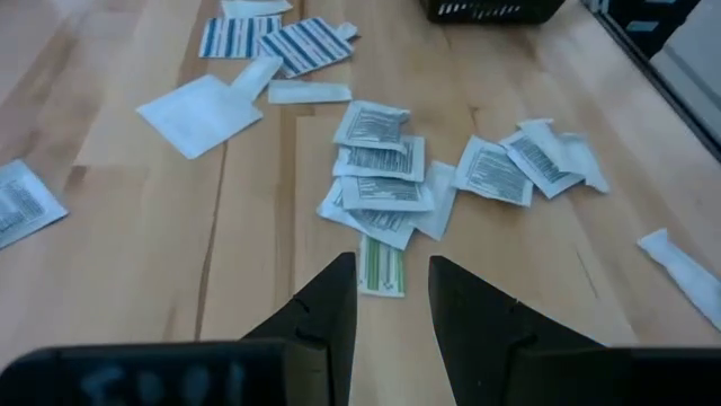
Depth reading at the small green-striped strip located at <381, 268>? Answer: ~19.7 cm
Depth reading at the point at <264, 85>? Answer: ~27.1 cm
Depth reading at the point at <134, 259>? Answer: ~18.5 cm
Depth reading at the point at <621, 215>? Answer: ~23.5 cm
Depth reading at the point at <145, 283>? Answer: ~17.9 cm
